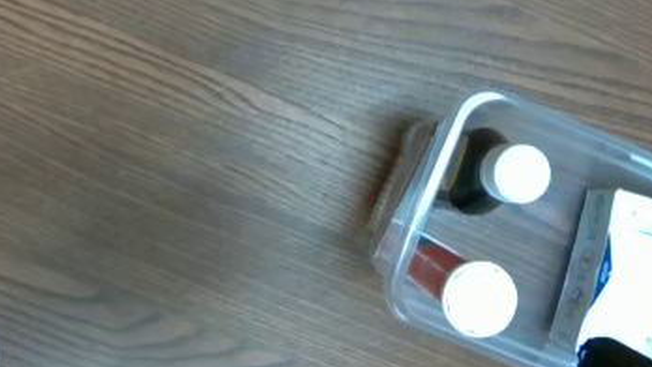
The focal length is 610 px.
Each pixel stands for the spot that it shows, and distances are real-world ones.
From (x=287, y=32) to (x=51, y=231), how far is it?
7.93 inches

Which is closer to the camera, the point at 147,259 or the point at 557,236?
the point at 147,259

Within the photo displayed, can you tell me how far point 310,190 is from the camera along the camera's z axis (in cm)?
41.0

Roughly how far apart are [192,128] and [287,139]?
2.50 inches

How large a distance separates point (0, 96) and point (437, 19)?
0.294 metres

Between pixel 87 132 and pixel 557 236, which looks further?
pixel 557 236

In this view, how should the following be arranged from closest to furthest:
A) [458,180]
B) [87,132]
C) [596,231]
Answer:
[458,180], [87,132], [596,231]

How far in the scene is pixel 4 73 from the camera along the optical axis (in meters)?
0.372

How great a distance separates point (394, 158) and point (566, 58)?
0.469 feet

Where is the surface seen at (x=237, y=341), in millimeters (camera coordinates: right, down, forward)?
(-60, 105, 408)

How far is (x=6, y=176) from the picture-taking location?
1.234 ft

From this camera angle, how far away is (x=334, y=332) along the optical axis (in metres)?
0.419

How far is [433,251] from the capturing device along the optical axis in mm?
327

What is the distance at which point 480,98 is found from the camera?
0.323 metres

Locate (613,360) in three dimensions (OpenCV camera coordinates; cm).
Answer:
(4.0, 2.5, 9.1)

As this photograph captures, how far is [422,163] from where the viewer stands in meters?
0.364

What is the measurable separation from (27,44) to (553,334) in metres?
0.406

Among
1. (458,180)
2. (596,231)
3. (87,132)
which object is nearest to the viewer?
(458,180)

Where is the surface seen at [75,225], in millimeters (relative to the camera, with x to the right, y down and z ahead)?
(-162, 27, 385)

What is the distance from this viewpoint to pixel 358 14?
408 mm

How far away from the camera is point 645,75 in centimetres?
44.7

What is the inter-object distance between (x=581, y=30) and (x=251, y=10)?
0.233 metres

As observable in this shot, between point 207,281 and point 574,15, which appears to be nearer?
point 207,281
